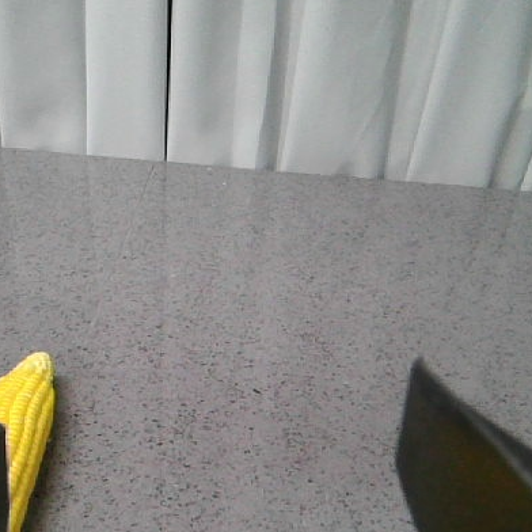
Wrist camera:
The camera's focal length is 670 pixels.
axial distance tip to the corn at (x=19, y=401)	0.218 m
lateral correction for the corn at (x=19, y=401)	Left: 0.096 m
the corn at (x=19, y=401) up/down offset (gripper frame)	Down: 0.133 m
